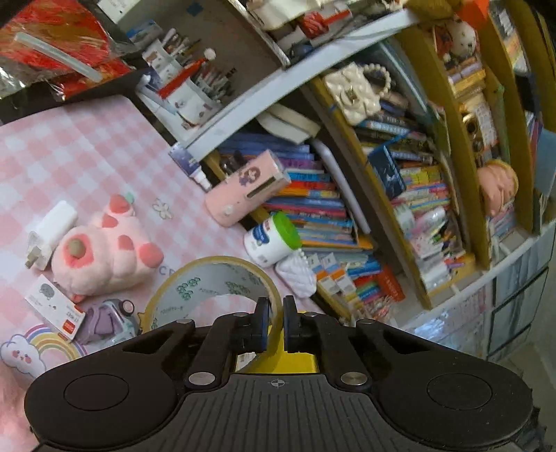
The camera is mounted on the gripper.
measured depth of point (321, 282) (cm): 77.6
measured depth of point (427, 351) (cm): 6.5
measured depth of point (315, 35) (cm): 48.0
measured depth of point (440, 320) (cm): 141.6
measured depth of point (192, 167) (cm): 49.1
